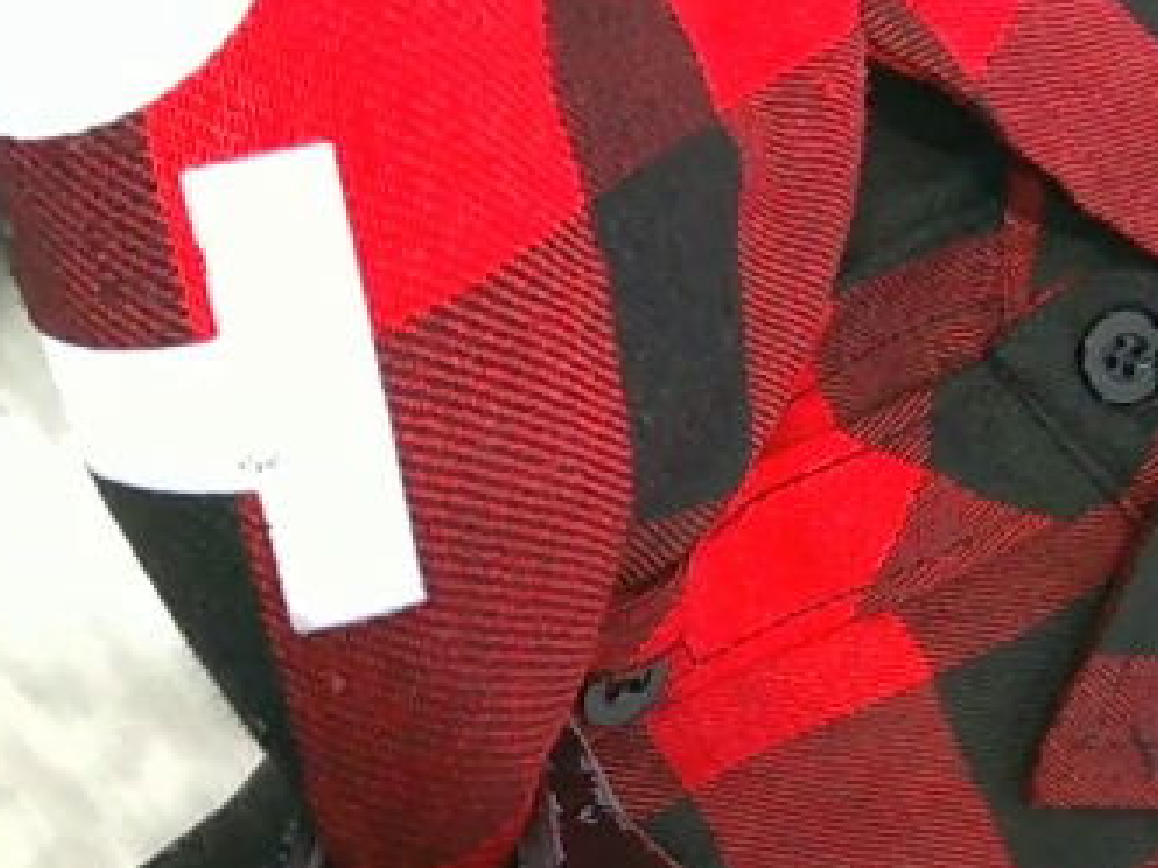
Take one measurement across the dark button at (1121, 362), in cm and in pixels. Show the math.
Real size ≈ 1.4 cm
Endpoints: (1121, 309), (1121, 404)
Apparent size = 404 - 309 = 95 px
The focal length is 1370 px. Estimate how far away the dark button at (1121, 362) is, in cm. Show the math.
Distance from the camera = focal length · real size / apparent size = 1370 · 1.4 / 95 = 20.2 cm
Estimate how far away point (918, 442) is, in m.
0.20
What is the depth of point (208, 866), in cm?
9.5
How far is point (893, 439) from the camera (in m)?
0.20
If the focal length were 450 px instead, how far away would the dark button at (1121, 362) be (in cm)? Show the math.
Distance from the camera = focal length · real size / apparent size = 450 · 1.4 / 95 = 6.6 cm
